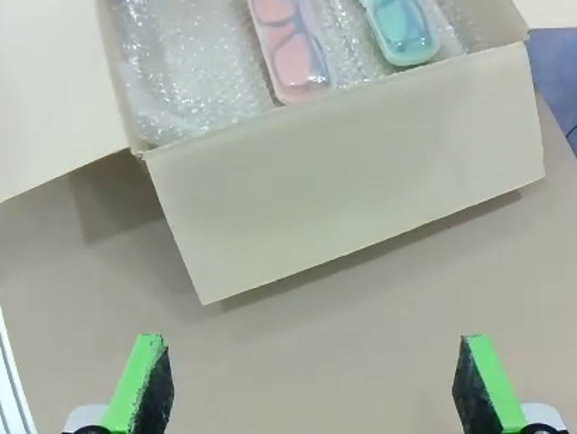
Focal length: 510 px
Need depth of the box at (333,183) from the camera. Answer in a sentence. -> The distance from the camera to the box at (333,183) is 0.396 m.
depth check: pixel (504,430) vs pixel (136,320), which is farther
Answer in a sentence. -> Of pixel (504,430) and pixel (136,320), the more distant from the viewpoint is pixel (136,320).
Is pixel (230,34) in front of pixel (336,194), as seen from the camera? True or false? -> False
How far is pixel (125,208) from me, looking through this camera? Answer in a sentence. -> Pixel (125,208) is at a depth of 0.454 m.
